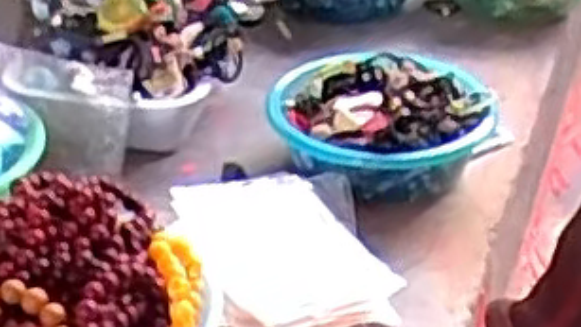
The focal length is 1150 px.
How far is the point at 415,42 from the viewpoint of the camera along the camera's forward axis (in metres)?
1.50

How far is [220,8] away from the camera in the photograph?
49.09 inches

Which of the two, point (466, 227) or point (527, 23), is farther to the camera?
point (527, 23)

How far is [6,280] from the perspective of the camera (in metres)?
0.80

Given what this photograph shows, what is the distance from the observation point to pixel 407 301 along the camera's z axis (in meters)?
0.99

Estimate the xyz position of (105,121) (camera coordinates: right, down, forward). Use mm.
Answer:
(-185, -42, 1162)

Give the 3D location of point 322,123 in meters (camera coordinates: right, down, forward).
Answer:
(0.032, -0.039, 1.139)

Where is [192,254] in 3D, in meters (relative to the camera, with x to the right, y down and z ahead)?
(-0.078, 0.072, 0.915)

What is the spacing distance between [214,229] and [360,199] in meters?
0.18

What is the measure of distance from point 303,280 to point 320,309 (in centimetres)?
3.4

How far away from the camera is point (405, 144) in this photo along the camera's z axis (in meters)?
1.06

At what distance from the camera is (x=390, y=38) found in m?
1.53

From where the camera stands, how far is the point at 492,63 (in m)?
1.39

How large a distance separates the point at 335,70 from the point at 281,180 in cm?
18.2

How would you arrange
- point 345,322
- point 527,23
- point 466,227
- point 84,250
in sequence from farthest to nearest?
point 527,23 > point 466,227 > point 345,322 > point 84,250

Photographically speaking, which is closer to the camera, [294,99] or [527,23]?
[294,99]

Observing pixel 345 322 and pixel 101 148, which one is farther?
pixel 101 148

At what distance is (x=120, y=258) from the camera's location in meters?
0.85

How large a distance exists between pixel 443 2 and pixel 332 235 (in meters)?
0.63

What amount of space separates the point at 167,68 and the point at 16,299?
0.42m

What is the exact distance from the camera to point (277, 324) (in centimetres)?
90.8

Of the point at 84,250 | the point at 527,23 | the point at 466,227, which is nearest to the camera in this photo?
the point at 84,250

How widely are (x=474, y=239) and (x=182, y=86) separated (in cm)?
33.3
